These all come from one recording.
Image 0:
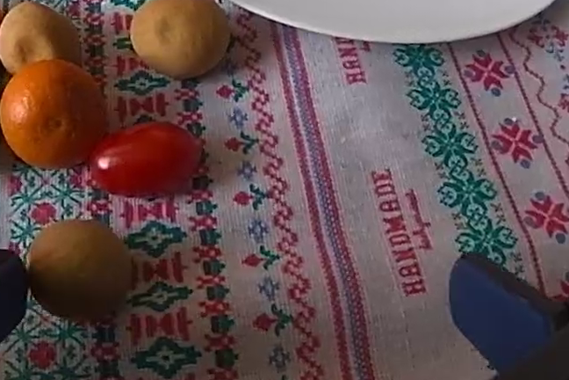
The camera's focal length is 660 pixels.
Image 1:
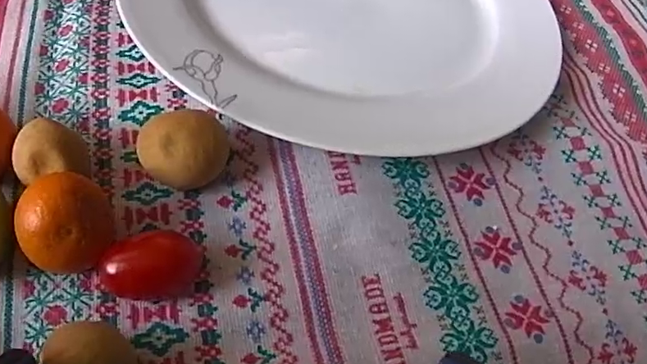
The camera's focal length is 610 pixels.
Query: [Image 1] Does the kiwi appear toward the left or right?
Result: Left
